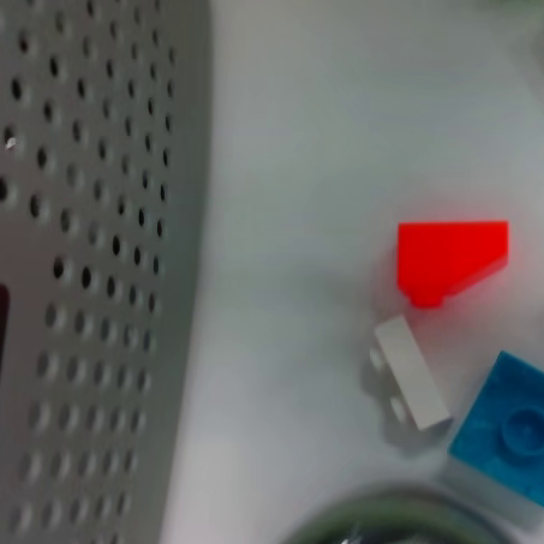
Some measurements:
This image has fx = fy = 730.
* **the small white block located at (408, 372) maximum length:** 0.031 meters
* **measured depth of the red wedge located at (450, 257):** 0.202 meters
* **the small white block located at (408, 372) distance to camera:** 0.199 meters
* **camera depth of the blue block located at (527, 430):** 0.195 meters
